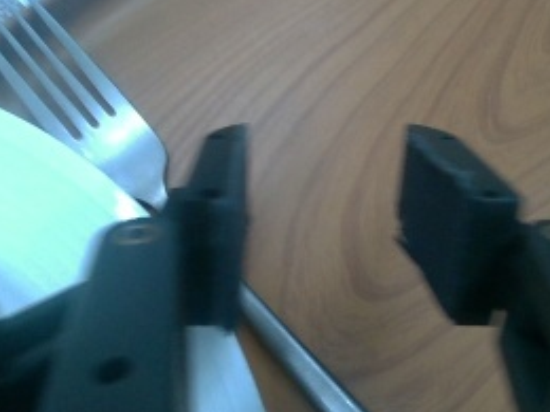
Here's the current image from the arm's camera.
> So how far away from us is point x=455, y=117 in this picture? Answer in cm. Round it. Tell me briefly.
The depth is 16cm.
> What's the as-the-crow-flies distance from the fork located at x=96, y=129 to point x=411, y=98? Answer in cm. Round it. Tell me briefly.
Approximately 10cm.
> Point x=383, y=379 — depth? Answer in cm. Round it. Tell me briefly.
Its depth is about 13cm.
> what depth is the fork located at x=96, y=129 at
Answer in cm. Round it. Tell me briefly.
It's about 14cm away.
